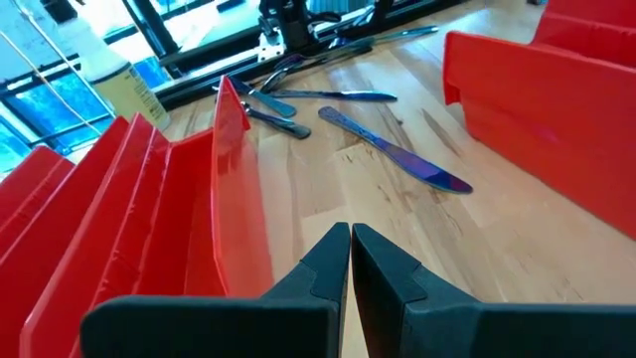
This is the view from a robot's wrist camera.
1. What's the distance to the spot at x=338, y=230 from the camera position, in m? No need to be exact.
Roughly 0.10 m from the viewpoint.
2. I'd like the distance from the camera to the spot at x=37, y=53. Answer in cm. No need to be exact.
I'd say 275 cm.
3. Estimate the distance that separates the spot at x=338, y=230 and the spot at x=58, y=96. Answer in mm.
About 3885 mm apart.
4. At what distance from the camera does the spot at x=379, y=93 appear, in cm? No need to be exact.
Maybe 42 cm.
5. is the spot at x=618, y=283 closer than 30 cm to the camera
Yes
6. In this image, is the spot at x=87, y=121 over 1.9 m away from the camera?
Yes
